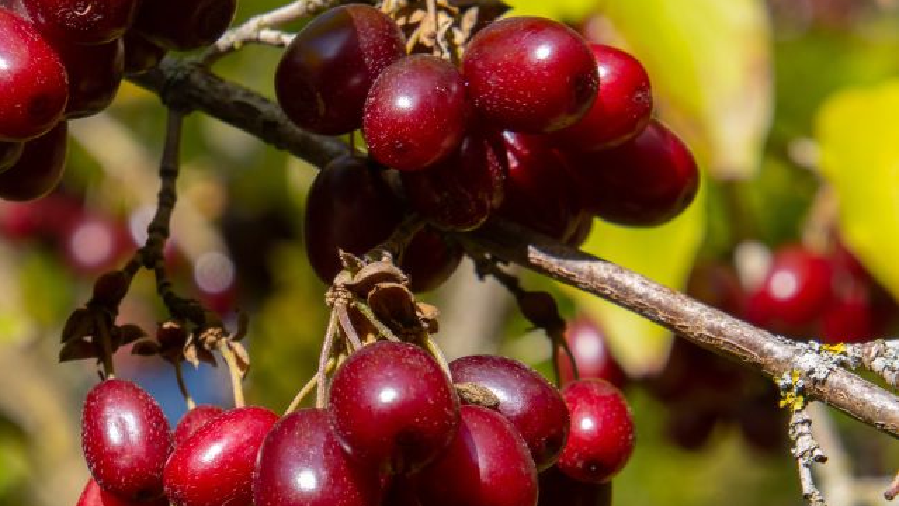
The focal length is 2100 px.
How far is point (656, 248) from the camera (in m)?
0.33
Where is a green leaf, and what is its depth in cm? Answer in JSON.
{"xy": [700, 49], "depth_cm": 37.0}
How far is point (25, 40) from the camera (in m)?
0.21
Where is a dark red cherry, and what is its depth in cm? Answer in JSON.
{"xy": [313, 494], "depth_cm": 19.4}
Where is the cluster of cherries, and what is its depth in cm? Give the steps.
Location: (361, 464)
Endpoints: (87, 485), (631, 447)
Apparent span = √((631 − 87)² + (485 − 447)²) = 545 px
True span ≈ 5.3 cm
Depth = focal length × true span ÷ apparent span = 2100 × 5.3 ÷ 545 = 20.4 cm
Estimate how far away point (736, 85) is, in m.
0.36
